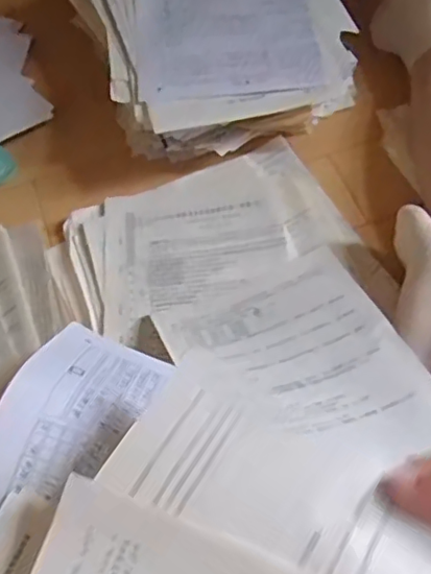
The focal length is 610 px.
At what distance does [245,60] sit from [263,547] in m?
0.49

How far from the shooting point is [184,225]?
0.65 meters

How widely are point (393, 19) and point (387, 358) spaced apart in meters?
0.44

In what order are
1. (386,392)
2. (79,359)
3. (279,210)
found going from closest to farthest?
(79,359), (386,392), (279,210)

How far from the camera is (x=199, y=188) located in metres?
0.66

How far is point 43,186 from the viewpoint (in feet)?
2.26

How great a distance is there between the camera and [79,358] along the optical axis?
449 mm

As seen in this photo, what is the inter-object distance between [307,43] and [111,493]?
50.3cm

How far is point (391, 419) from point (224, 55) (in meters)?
0.40

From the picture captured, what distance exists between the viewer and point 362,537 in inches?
12.16

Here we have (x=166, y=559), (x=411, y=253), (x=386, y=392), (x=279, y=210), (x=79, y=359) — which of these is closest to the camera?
(x=166, y=559)

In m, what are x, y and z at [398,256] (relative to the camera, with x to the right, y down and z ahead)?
(0.181, -0.031, 0.603)

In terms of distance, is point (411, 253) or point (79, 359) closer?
point (79, 359)

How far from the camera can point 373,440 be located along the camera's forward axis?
0.47m

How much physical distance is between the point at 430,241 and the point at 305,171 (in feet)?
0.58

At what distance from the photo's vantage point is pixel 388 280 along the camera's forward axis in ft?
1.97

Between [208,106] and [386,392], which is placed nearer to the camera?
[386,392]

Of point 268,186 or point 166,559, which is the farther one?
point 268,186

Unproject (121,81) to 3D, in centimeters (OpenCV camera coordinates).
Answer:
(-9.8, -21.4, 62.6)

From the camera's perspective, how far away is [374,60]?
74.9cm

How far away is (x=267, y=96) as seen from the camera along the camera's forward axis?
609 millimetres

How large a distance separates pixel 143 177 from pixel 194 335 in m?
0.22

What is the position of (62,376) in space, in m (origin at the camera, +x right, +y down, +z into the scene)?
(-0.104, 0.060, 0.420)
